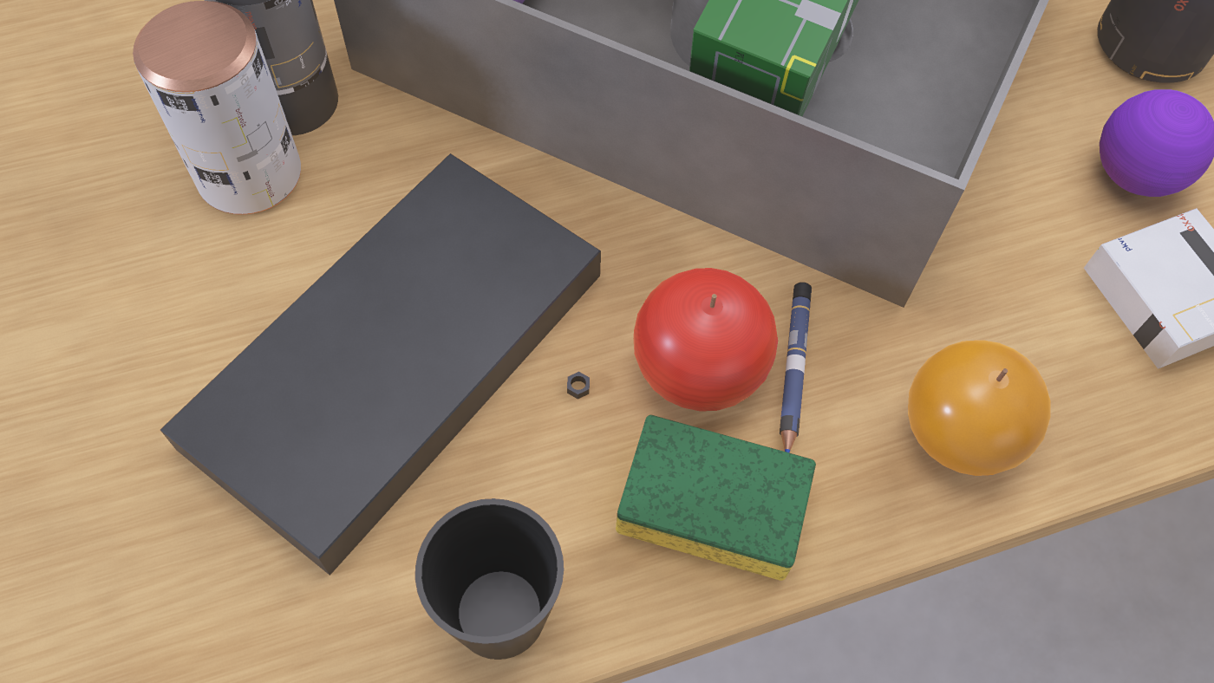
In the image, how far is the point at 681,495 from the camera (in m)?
0.583

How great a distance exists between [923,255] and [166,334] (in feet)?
1.452

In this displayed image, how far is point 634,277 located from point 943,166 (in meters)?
0.221

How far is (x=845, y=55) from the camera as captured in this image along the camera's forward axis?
2.521 ft

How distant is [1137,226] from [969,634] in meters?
0.677

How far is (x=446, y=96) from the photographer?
0.727 m

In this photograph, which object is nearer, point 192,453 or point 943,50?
point 192,453

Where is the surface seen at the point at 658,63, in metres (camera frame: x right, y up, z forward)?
(0.028, 0.152, 0.606)

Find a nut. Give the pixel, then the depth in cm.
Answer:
(577, 378), 64.2 cm

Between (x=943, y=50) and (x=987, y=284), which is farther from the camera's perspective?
(x=943, y=50)

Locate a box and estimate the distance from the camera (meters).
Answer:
(1162, 285), 0.654 meters

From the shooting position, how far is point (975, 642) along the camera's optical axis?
48.93 inches

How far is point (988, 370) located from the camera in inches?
22.77

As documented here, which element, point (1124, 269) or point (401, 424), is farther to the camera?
point (1124, 269)

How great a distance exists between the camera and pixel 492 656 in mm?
553

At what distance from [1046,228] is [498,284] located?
351 mm

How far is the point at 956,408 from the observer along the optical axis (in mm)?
576

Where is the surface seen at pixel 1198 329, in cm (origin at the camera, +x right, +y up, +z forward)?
(34.2, 0.7, 64.0)

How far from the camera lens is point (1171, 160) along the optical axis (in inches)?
26.35
